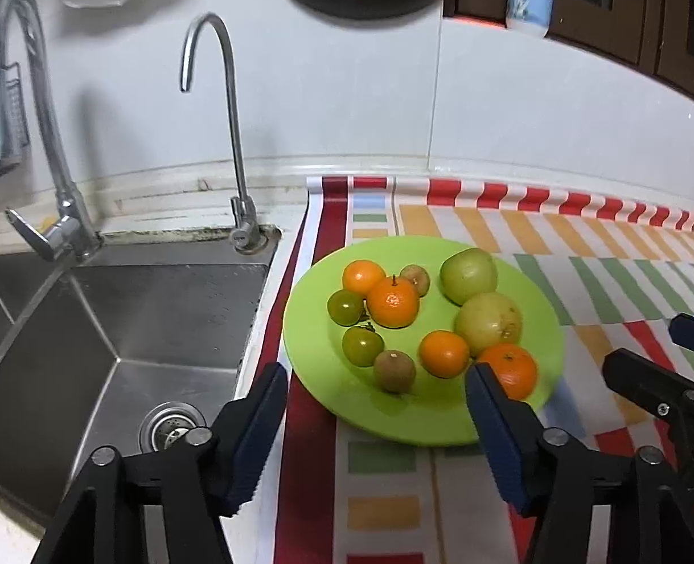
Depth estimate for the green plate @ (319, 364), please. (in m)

The depth is 0.233 m.

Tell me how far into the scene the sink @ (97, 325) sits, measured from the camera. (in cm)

About 45.1 cm.

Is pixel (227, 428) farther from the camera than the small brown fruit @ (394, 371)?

Nope.

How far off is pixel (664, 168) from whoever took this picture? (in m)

Pixel (664, 168) sits about 0.392 m away.

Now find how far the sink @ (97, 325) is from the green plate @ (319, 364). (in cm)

It comes to 43.9 cm.

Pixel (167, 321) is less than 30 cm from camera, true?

Nope.

